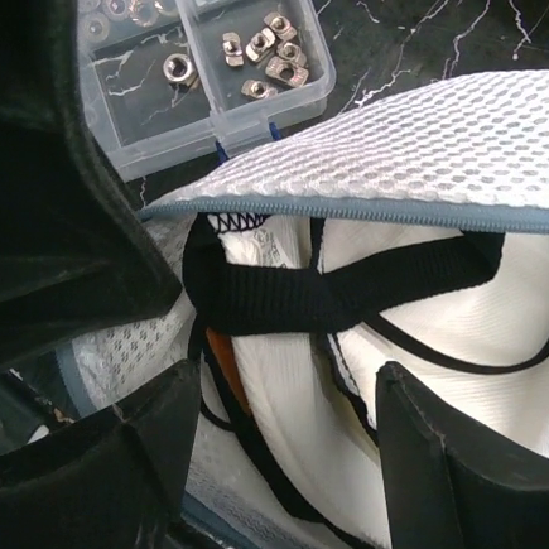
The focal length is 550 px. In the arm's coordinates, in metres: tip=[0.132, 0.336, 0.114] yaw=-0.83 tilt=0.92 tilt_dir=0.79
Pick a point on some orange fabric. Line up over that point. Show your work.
Orange fabric: pixel (220, 343)
Going straight down, the gripper lands at: (284, 372)
Error right in the picture ≈ -0.017 m
Error up in the picture ≈ 0.008 m
Picture right, in the arm's axes = (cos(yaw), sin(yaw)) = (cos(-0.83), sin(-0.83)) = (0.675, -0.738)
Picture up, in the arm's axes = (-sin(yaw), cos(yaw)) = (0.738, 0.675)
Move = error right * picture right + error up * picture up = -0.017 * (0.675, -0.738) + 0.008 * (0.738, 0.675) = (-0.006, 0.018) m
Target = tip + move = (0.132, 0.336) + (-0.006, 0.018) = (0.126, 0.354) m
Length of the move = sqrt((-0.006)^2 + 0.018^2) = 0.019 m
Lined up to begin with (within 0.02 m)? 0.019 < 0.02, so yes
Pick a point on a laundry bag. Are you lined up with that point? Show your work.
Laundry bag: pixel (537, 259)
Going straight down, the gripper lands at: (284, 372)
Error right in the picture ≈ 0.093 m
Error up in the picture ≈ 0.040 m
Picture right, in the arm's axes = (cos(yaw), sin(yaw)) = (cos(-0.83), sin(-0.83)) = (0.675, -0.738)
Picture up, in the arm's axes = (-sin(yaw), cos(yaw)) = (0.738, 0.675)
Move = error right * picture right + error up * picture up = 0.093 * (0.675, -0.738) + 0.040 * (0.738, 0.675) = (0.092, -0.042) m
Target = tip + move = (0.132, 0.336) + (0.092, -0.042) = (0.224, 0.294) m
Length of the move = sqrt(0.092^2 + (-0.042)^2) = 0.101 m
Lined up (within 0.02 m)? 0.101 >= 0.02, so no
